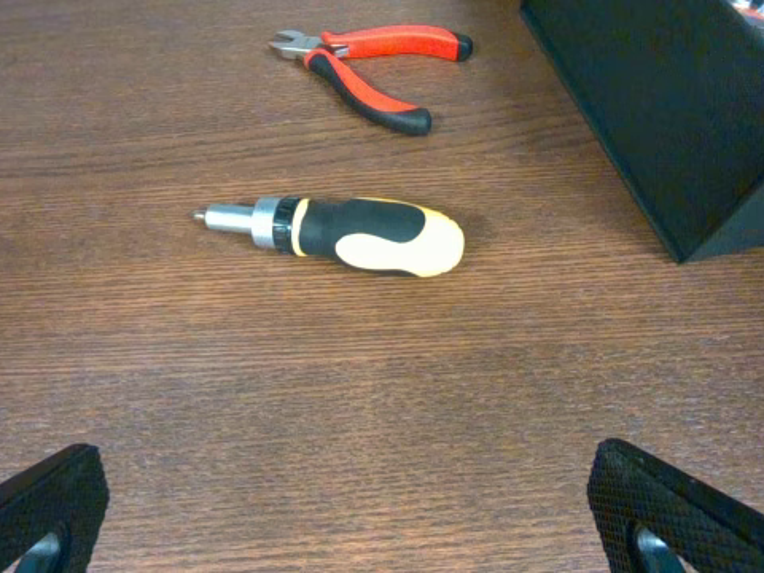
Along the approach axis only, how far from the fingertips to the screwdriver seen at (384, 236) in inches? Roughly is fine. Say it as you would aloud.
five inches
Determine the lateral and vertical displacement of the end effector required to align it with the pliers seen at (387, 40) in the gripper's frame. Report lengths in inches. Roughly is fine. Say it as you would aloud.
right: one inch, up: three inches
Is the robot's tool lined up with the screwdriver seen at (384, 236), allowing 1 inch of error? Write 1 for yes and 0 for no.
1
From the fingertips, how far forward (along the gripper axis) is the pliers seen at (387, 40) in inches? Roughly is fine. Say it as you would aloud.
nine inches
